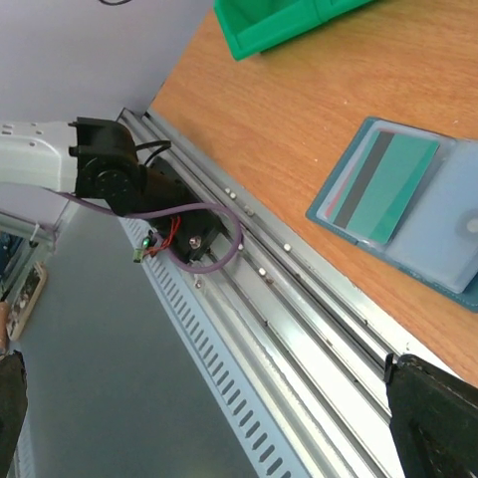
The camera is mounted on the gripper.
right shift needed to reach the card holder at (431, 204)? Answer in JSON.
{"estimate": true}
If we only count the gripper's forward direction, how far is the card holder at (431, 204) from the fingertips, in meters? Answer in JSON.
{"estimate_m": 0.182}
